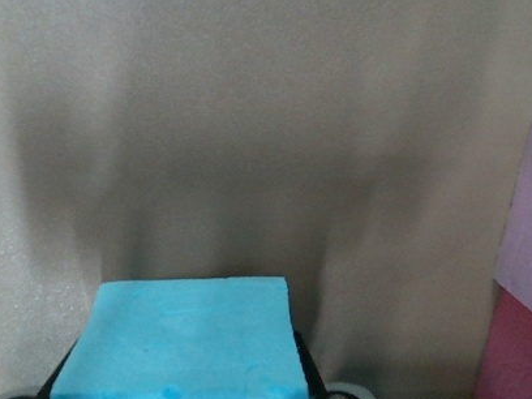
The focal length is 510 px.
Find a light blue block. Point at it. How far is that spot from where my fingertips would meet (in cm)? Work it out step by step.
Where the fingertips would meet: at (191, 351), depth: about 16.4 cm
Light blue block: at (179, 384), depth: about 11.4 cm
Forward = object depth - fingertip depth = 11.4 - 16.4 = -5.0 cm
Right of the fingertips: about 0.1 cm
Down from the fingertips: about -1.1 cm
Distance = sqrt(forward^2 + right^2 + down^2) = sqrt((-5.0)^2 + 0.1^2 + (-1.1)^2) = 5.1 cm
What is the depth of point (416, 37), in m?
0.156
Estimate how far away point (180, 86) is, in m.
0.151
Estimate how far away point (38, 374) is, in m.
0.173
